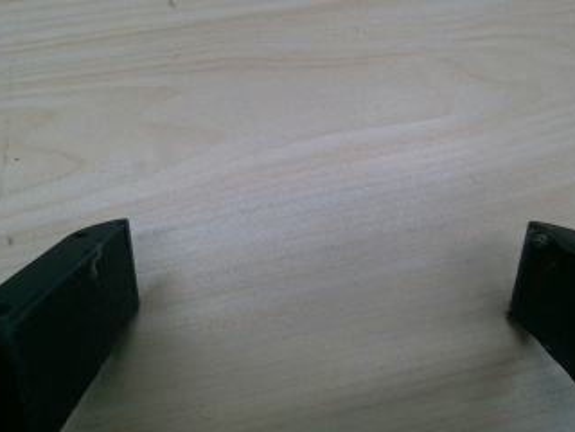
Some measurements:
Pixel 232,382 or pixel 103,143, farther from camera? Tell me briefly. Looks like pixel 103,143.
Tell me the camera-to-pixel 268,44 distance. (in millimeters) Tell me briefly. The camera is 142 mm from pixel 268,44.
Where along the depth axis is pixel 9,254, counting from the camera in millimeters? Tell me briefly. Its depth is about 111 mm.
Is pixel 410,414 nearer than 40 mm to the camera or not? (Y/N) N
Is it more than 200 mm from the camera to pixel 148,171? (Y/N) N
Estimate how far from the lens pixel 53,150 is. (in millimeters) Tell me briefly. 124 mm from the camera.
